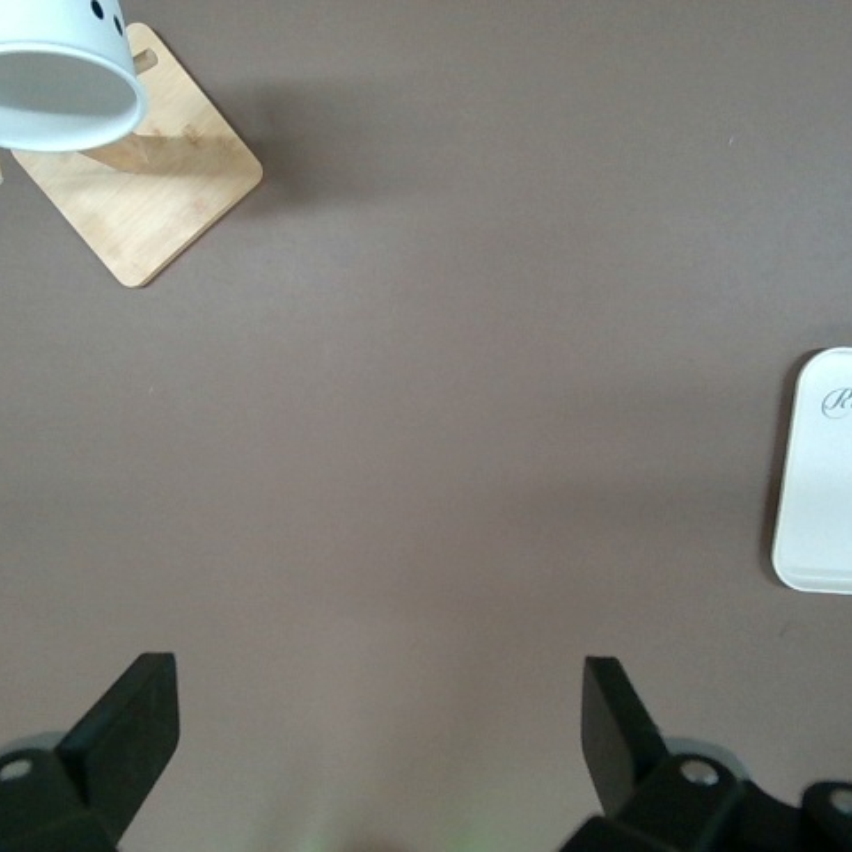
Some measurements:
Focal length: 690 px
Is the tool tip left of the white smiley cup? No.
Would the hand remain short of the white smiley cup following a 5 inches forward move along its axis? Yes.
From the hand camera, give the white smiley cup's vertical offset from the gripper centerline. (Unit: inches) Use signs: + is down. -8.9
